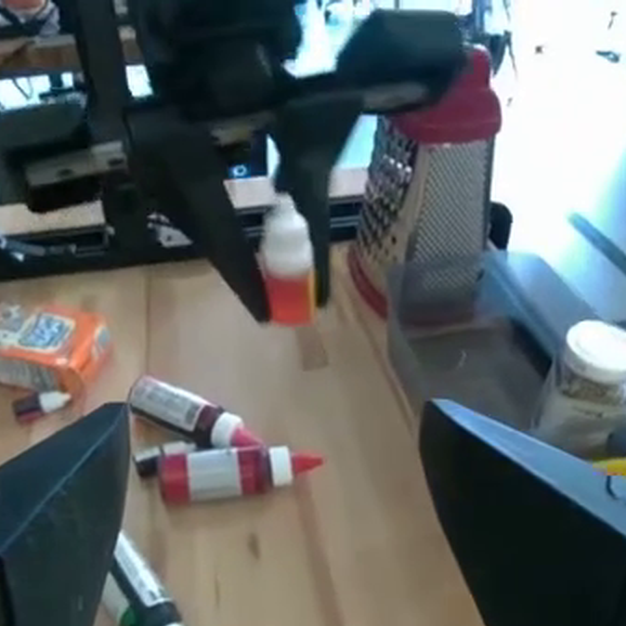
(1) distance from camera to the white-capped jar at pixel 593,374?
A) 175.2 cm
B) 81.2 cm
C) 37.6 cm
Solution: C
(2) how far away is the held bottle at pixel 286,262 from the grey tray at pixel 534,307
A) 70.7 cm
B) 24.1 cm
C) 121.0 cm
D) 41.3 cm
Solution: D
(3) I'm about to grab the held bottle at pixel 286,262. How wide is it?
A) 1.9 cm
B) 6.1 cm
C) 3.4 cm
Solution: A
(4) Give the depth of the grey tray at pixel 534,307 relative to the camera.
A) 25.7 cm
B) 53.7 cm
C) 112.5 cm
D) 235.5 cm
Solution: B
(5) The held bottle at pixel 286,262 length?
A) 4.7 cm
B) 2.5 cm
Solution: A
